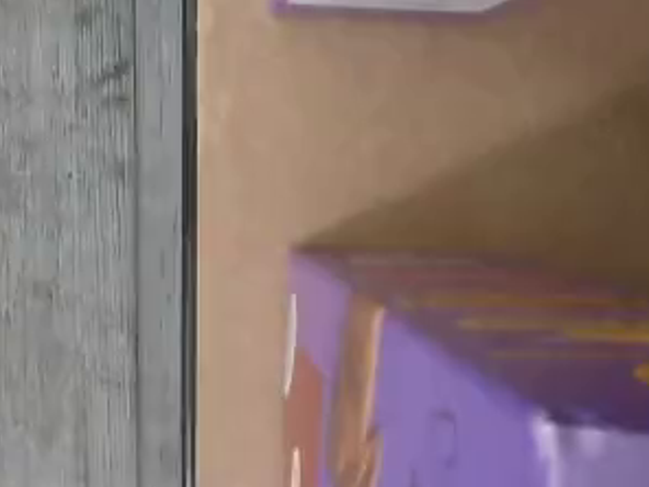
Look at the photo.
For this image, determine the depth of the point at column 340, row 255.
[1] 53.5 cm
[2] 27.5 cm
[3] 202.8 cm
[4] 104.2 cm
2
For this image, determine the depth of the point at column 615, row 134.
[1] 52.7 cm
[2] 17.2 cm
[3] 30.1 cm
3
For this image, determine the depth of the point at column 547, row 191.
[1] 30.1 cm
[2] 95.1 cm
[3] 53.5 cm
1
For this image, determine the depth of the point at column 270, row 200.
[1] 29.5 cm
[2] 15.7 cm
1
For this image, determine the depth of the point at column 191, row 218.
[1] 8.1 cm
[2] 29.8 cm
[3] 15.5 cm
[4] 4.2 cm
2
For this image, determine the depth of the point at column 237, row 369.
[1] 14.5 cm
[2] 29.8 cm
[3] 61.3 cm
2
